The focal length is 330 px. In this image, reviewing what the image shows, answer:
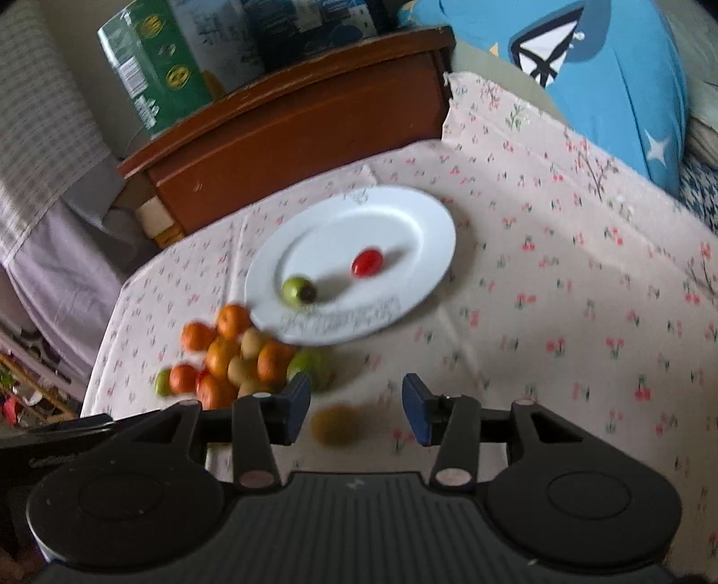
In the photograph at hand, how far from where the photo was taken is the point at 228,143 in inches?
15.28

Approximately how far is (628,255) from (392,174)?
29.1cm

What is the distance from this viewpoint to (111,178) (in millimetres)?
548

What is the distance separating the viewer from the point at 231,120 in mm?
364

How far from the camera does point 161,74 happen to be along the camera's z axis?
0.955 ft

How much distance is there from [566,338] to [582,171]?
0.134 metres

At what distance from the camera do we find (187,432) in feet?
0.227

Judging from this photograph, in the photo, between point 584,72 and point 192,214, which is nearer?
point 584,72

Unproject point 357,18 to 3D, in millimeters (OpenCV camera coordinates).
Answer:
(4, -488, 421)

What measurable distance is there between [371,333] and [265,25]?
2.021 feet

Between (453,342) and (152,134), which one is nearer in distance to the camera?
(453,342)

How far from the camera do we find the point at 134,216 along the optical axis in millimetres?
561

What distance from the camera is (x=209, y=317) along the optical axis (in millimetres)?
327

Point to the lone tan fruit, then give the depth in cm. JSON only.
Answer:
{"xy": [335, 425], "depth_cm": 18.4}

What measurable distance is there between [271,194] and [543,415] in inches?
17.96

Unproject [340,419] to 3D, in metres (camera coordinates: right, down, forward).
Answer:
(-0.008, 0.067, 0.185)

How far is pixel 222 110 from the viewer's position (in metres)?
0.342

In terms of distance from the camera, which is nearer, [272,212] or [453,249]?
[453,249]
